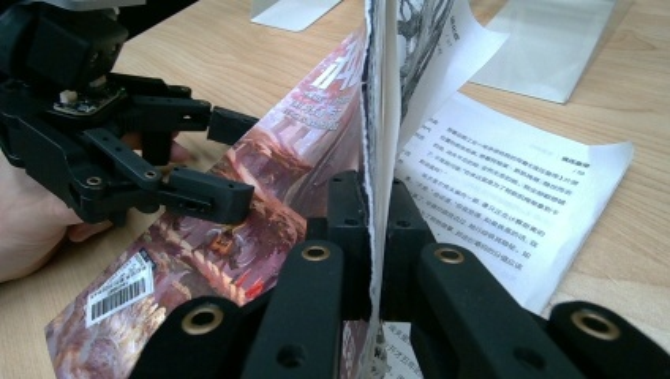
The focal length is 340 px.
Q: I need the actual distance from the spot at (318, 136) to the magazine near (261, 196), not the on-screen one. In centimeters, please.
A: Roughly 4.9 cm in a straight line.
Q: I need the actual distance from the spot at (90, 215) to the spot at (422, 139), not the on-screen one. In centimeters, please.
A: Roughly 18.8 cm in a straight line.
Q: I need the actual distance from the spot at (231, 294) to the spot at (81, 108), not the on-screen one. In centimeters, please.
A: Roughly 12.4 cm in a straight line.
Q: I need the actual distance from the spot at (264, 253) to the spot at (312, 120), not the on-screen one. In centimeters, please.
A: Roughly 8.5 cm in a straight line.
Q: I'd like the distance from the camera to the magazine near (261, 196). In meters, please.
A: 0.196 m, roughly.
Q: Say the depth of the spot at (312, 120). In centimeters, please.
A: 21.1 cm from the camera.
